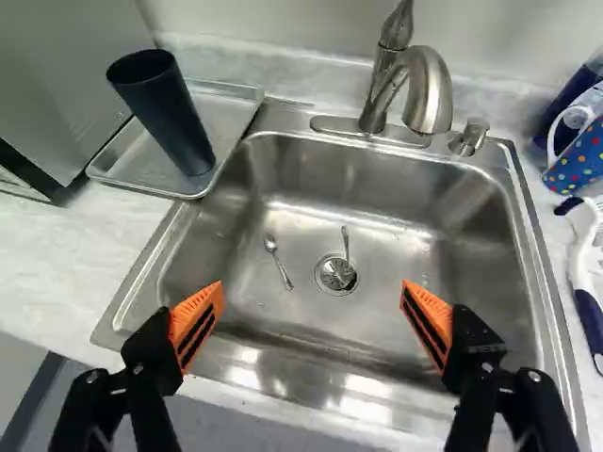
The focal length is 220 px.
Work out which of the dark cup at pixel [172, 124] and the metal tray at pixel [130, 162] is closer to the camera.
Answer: The dark cup at pixel [172, 124] and the metal tray at pixel [130, 162] differ in depth, and the closer of them is the dark cup.
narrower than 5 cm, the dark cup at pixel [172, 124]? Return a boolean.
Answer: False
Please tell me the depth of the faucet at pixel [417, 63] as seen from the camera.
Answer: From the viewpoint of this photo, the faucet at pixel [417, 63] is 24.3 cm away.
